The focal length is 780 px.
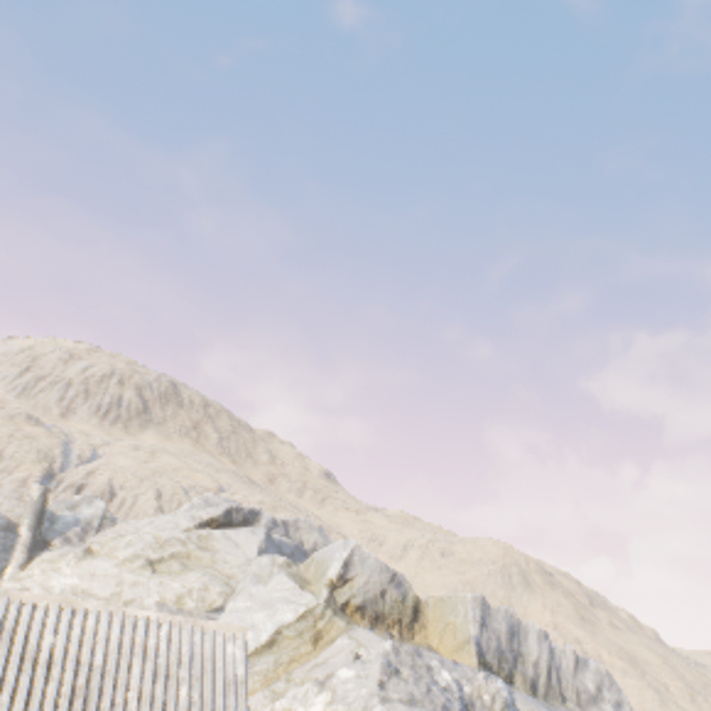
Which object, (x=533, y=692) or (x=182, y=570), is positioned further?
(x=182, y=570)

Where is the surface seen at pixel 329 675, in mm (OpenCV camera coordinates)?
(-802, 11171, 26326)

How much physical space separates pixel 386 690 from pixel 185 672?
1432cm

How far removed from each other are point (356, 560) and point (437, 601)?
4.61m

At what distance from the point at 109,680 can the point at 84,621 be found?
1138mm

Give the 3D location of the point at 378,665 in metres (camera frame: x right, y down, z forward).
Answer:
(0.86, 10.55, 25.55)

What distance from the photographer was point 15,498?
44.5m

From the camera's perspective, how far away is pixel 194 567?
41.9 meters

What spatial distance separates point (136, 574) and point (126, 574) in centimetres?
52

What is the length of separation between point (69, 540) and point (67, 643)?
116ft

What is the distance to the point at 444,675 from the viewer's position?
2784 centimetres

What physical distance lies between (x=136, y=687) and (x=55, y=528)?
36818 millimetres

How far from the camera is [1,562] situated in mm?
43067

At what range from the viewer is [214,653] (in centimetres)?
1280

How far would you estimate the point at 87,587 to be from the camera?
41123 mm

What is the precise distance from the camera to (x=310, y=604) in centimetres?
3396

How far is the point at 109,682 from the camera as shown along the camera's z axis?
11.6 metres

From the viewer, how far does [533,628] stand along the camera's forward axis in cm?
3767

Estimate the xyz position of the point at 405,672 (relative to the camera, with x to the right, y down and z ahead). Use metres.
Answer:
(1.82, 11.10, 26.18)
